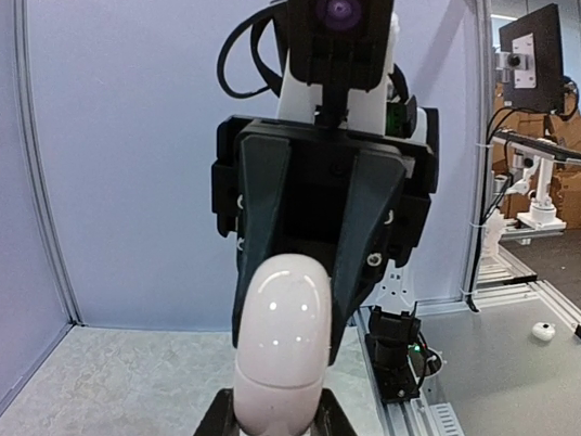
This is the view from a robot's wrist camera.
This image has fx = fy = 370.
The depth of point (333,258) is 169 mm.
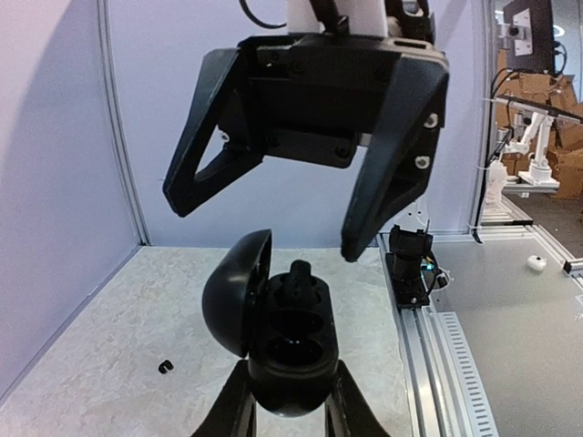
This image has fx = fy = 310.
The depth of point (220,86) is 123 mm.
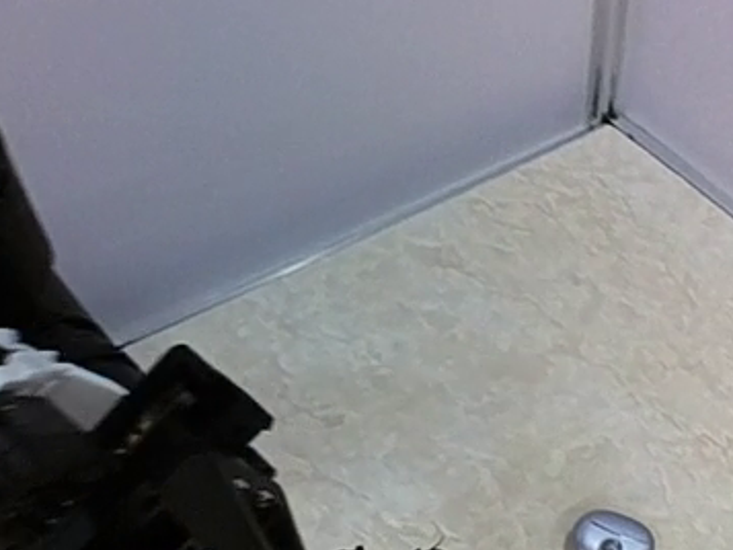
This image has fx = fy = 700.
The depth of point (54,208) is 582 mm.
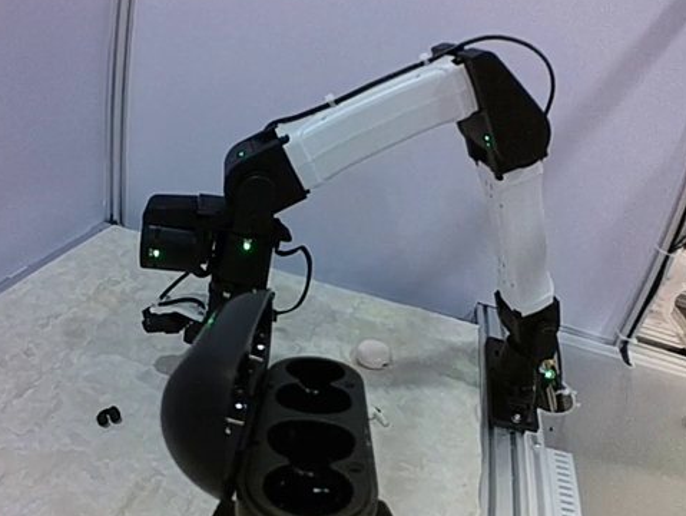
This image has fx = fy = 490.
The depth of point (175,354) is 582 mm.
